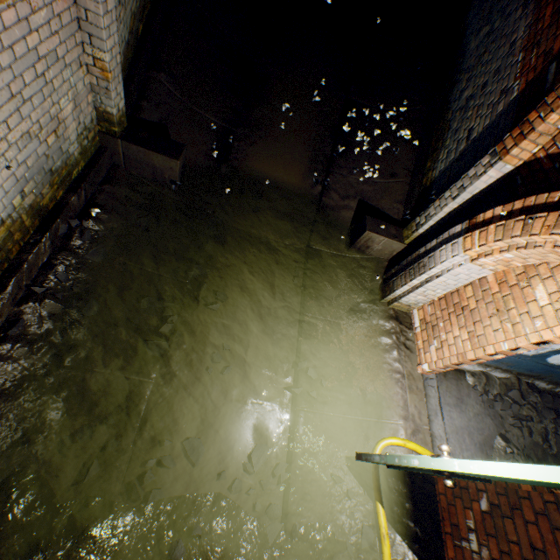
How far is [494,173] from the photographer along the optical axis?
3209 mm

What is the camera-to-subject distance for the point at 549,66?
3059mm

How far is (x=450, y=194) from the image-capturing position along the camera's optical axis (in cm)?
369

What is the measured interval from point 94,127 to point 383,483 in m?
5.20

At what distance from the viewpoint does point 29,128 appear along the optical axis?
7.49ft

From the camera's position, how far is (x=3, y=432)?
2295mm

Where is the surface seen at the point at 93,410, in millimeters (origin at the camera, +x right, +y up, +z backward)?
(-1790, -1254, -2684)

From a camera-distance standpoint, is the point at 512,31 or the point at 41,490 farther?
the point at 512,31

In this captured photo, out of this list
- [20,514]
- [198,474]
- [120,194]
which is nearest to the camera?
[20,514]

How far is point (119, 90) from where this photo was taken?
3076 mm

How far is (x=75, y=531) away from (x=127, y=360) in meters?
1.36

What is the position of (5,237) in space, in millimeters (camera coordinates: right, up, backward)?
(-2336, 361, -2385)

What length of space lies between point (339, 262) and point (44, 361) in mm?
3960

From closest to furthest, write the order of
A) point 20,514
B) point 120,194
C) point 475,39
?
point 20,514, point 120,194, point 475,39

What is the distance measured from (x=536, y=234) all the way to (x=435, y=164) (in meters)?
2.57

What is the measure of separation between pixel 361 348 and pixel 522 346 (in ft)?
5.72

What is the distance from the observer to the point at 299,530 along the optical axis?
282 centimetres

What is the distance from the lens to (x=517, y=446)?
3732 millimetres

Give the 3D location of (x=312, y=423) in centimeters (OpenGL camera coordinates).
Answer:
(39, -172, -335)

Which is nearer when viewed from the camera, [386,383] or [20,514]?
[20,514]

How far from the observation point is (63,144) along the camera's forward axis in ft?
9.09

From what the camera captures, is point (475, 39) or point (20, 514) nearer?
point (20, 514)

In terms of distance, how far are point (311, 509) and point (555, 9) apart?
20.3ft
